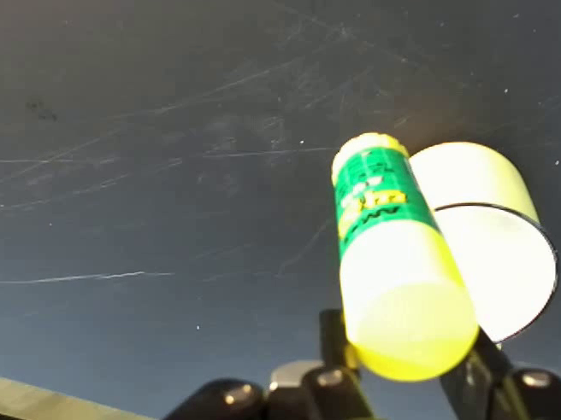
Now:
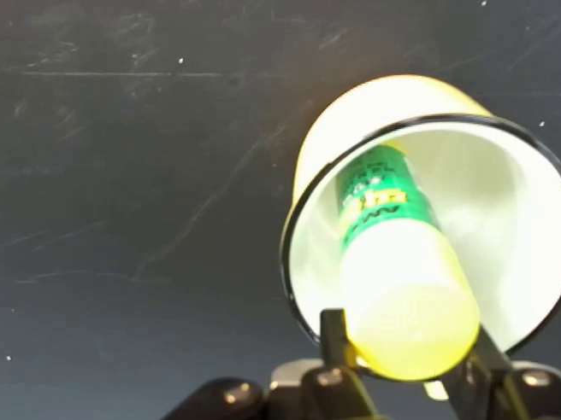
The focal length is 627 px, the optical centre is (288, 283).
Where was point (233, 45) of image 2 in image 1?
[335, 130]
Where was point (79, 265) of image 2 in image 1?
[241, 269]
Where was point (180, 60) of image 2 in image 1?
[301, 141]
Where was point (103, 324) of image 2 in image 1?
[258, 305]
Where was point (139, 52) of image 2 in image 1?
[275, 139]
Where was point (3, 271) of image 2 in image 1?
[193, 275]
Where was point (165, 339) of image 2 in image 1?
[300, 313]
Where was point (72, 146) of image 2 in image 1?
[234, 197]
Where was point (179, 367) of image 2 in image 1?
[310, 331]
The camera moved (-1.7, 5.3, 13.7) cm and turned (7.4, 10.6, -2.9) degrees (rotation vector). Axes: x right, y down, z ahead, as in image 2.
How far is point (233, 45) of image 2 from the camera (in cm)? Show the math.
Same point in image 1: (335, 130)
Lens distortion: small
With the camera's turn undone = (335, 130) rotated by (-7.4, -10.6, 2.9) degrees = (224, 213)
Parallax in y = 213 − 45 = 168 px
Pixels from centre = 213 − 283 = -70 px
Depth = (focal length × move down − pixels from centre × move ahead) ÷ parallax = (627 × 5.3 − (-70) × 13.7) ÷ 168 = (3323.1 − (-959)) ÷ 168 = 4282.1 ÷ 168 = 25.5 cm
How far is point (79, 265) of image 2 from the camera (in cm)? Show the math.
Same point in image 1: (241, 269)
Lens distortion: small
With the camera's turn undone = (241, 269) rotated by (-7.4, -10.6, 2.9) degrees = (119, 346)
Parallax in y = 346 − 265 = 81 px
Pixels from centre = 346 − 283 = 63 px
Depth = (focal length × move down − pixels from centre × move ahead) ÷ parallax = (627 × 5.3 − 63 × 13.7) ÷ 81 = (3323.1 − 863.1) ÷ 81 = 2460 ÷ 81 = 30.4 cm
